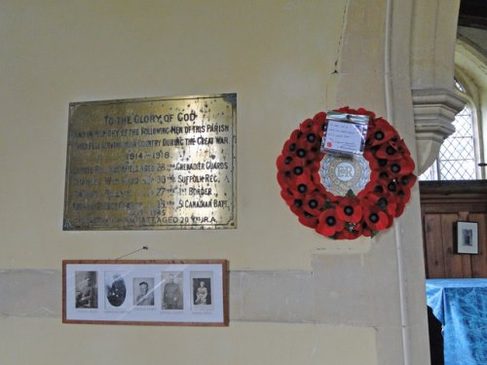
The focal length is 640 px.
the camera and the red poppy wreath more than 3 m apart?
no
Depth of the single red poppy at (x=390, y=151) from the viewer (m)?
The camera is 2.02 m from the single red poppy at (x=390, y=151).
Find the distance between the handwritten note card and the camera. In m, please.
That's 2.04 m.
